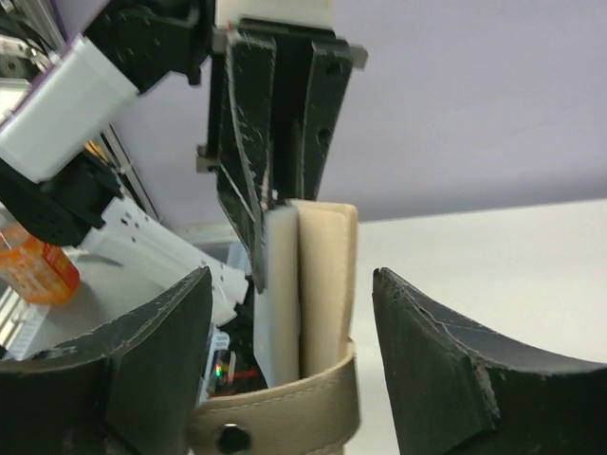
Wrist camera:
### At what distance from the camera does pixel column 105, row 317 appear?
72.5 cm.

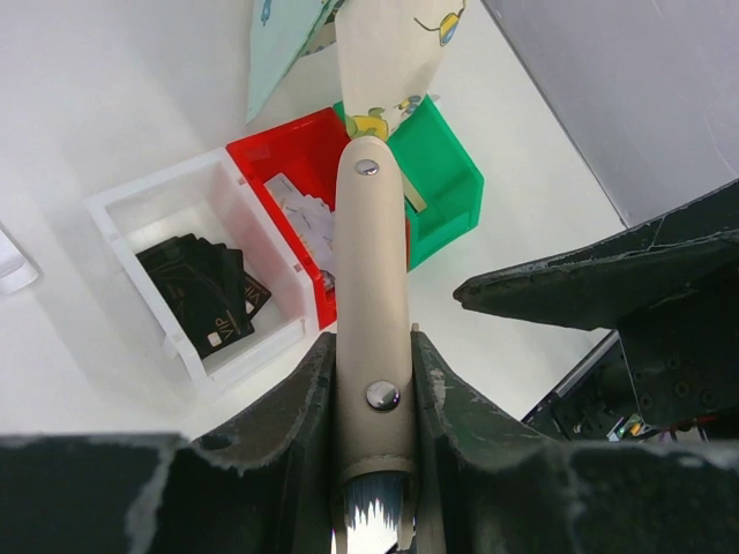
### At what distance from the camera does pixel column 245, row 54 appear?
56.0 cm.

